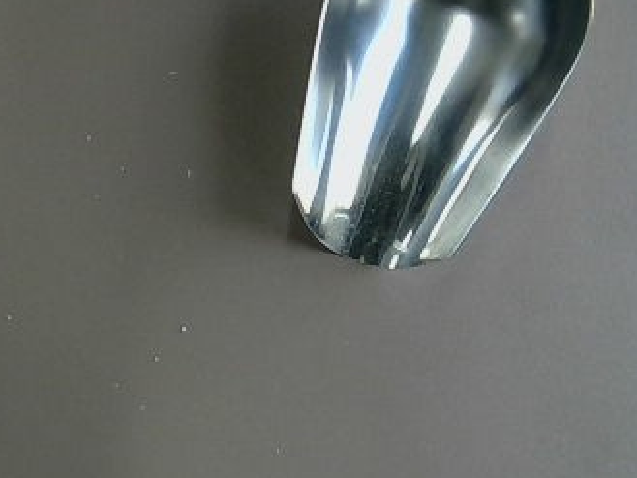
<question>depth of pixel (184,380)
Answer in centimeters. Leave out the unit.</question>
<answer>35.3</answer>
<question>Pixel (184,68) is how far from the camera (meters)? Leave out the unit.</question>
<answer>0.371</answer>
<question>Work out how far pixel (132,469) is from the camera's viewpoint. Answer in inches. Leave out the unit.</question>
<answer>13.6</answer>
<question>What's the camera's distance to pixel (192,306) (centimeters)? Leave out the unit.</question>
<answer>35.7</answer>
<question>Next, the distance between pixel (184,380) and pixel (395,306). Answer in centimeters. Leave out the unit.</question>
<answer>9.0</answer>
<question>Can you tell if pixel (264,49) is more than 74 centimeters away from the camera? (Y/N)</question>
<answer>N</answer>
